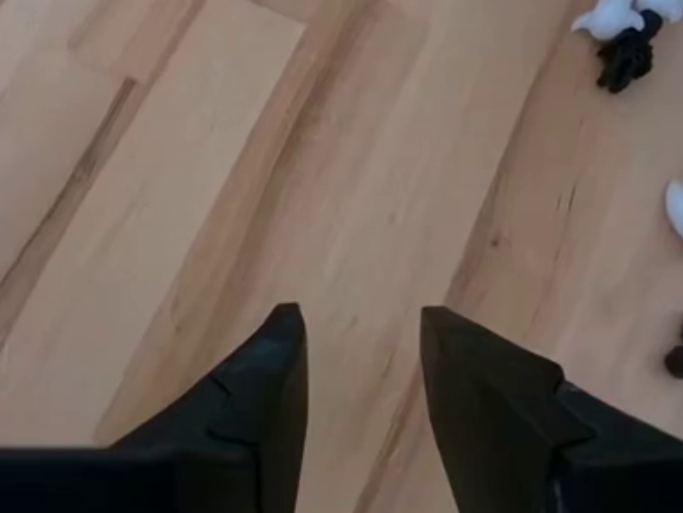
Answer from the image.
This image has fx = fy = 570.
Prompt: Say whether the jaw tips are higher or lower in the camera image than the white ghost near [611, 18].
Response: lower

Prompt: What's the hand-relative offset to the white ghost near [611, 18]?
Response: 10.6 centimeters right, then 6.1 centimeters up, then 15.1 centimeters forward

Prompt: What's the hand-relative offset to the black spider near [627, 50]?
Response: 11.1 centimeters right, then 4.9 centimeters up, then 14.3 centimeters forward

